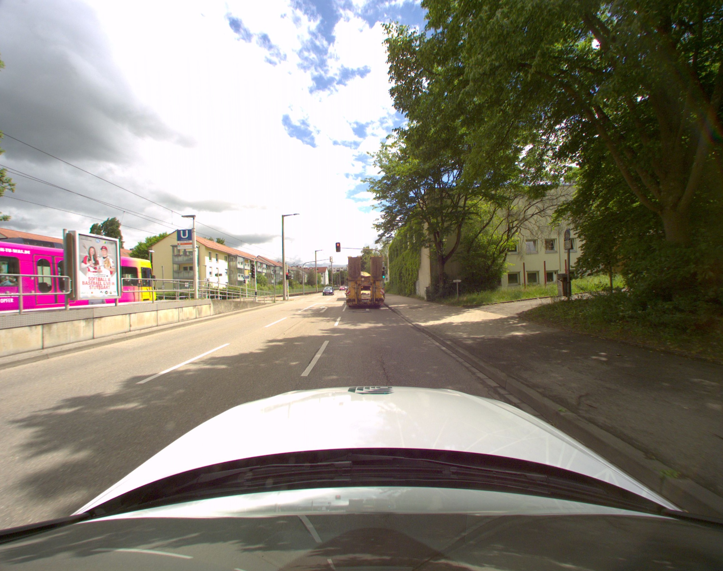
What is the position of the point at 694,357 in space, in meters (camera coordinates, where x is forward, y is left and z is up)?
(4.42, -5.35, -1.19)

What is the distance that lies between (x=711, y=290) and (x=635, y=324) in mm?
1349

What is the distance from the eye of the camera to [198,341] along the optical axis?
7.84m

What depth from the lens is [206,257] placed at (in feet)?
155

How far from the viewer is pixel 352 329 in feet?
32.1

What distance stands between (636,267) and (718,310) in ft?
4.77

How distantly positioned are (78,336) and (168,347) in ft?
8.17

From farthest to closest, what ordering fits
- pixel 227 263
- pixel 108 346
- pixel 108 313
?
pixel 227 263
pixel 108 313
pixel 108 346

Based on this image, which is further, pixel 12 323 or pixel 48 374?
pixel 12 323

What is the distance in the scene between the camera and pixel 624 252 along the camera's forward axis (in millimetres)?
6930

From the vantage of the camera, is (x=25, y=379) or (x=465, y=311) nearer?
(x=25, y=379)

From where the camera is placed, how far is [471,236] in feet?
61.6

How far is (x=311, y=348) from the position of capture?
6.80 metres

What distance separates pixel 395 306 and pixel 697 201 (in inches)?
528

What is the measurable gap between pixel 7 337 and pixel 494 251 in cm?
2030

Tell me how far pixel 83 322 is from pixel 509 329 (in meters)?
11.8

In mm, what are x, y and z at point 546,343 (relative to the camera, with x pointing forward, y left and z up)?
(5923, -3944, -1283)

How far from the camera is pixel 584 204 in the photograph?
9.80 meters

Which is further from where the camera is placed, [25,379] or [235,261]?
[235,261]

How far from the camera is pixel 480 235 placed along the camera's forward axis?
17.9 metres

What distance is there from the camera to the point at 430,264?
68.2 feet

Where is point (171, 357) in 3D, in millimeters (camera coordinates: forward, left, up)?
(6121, 4415, -1654)

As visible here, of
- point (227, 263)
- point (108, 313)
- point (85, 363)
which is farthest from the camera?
point (227, 263)
